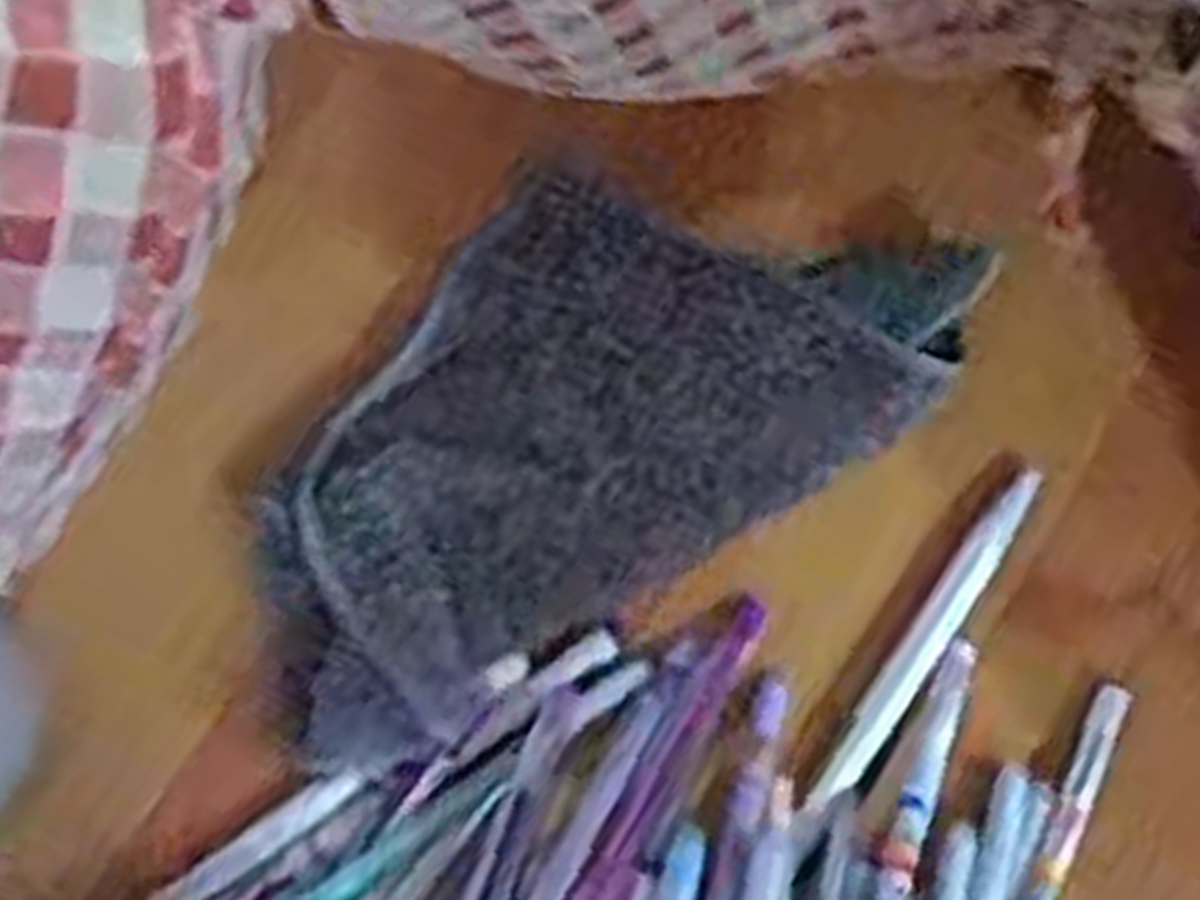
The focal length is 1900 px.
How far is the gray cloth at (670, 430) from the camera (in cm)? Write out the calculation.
Edges: (291, 720), (993, 247)
Actual size: about 23.0 cm
Size in the image = sqrt((993 - 291)^2 + (720 - 247)^2) = 846 px
Distance from the camera = focal length * actual size / size in the image = 1900 * 23.0 / 846 = 51.7 cm
